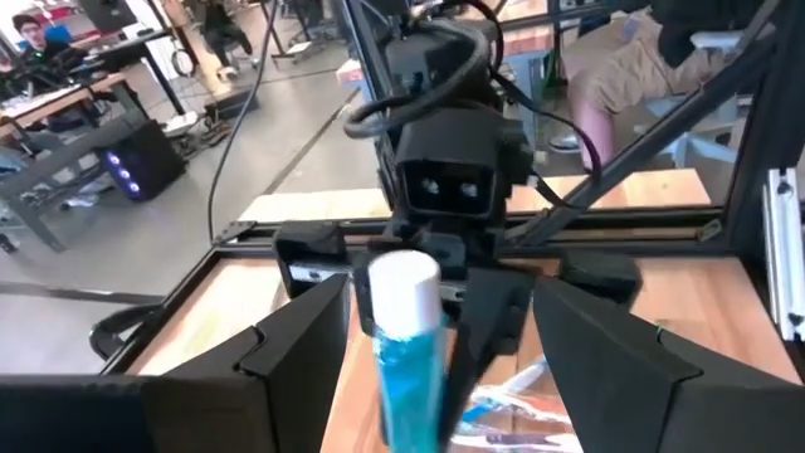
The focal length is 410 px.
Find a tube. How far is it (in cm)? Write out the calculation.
Position in the image: (405, 352)
Edge pixels: (374, 354), (446, 349)
Apparent span = √((446 − 374)² + (354 − 349)²) = 72 px
Actual span ≈ 2.5 cm
Distance = focal length × actual span ÷ apparent span = 410 × 2.5 ÷ 72 = 14.2 cm
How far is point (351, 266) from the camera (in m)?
0.221
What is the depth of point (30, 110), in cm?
253.1
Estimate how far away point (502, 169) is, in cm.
18.4
